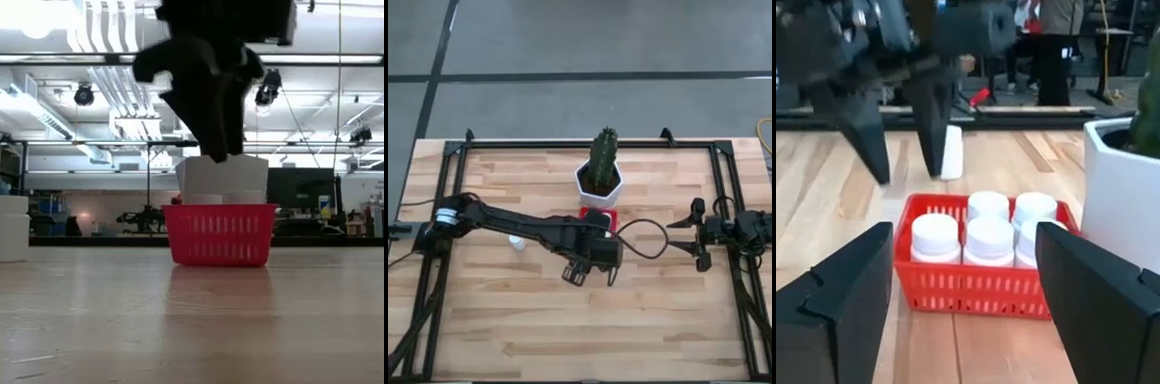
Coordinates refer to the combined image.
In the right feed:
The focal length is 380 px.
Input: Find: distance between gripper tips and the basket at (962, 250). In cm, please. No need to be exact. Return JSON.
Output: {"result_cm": 19}
